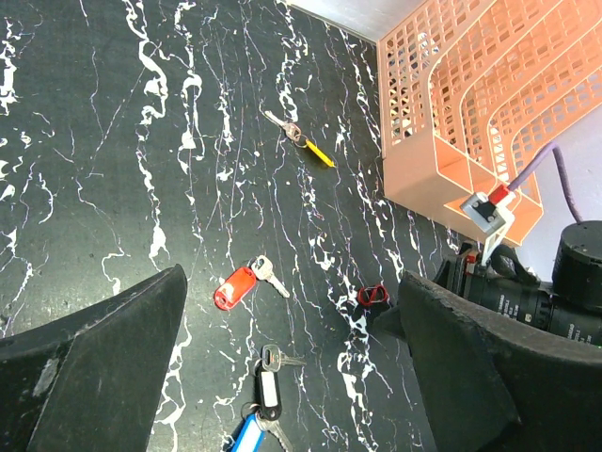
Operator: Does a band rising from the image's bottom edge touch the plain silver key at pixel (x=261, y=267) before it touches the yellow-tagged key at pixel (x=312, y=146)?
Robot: Yes.
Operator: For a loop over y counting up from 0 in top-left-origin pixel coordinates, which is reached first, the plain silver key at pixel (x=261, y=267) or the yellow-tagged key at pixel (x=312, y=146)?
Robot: The yellow-tagged key.
